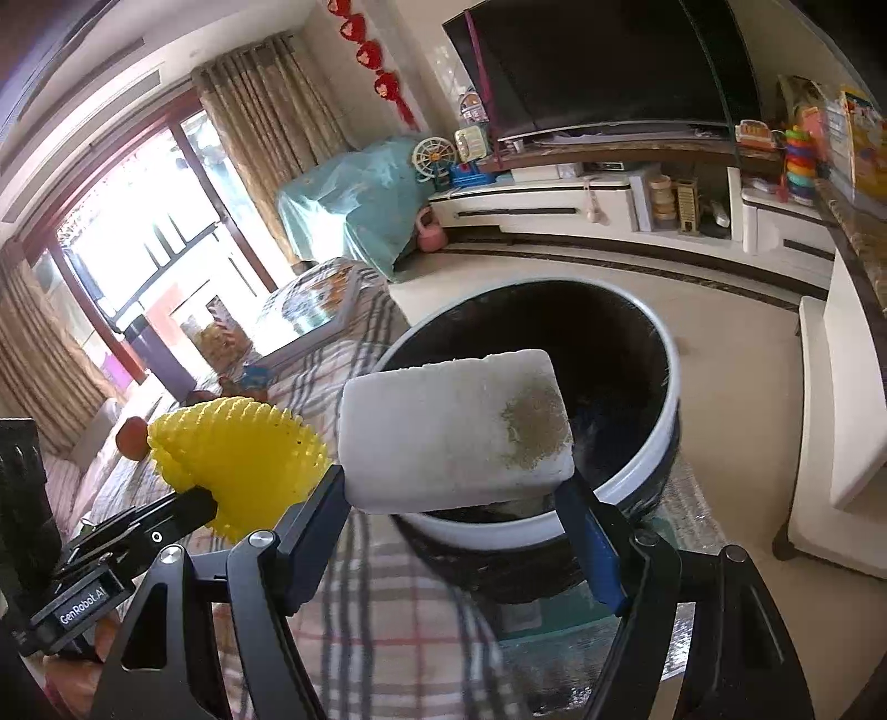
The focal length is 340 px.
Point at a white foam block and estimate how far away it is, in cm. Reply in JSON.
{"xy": [455, 432], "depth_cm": 10.6}
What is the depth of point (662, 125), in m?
0.770
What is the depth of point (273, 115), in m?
1.716
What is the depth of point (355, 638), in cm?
13.1
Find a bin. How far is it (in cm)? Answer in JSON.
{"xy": [659, 437], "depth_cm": 12.8}
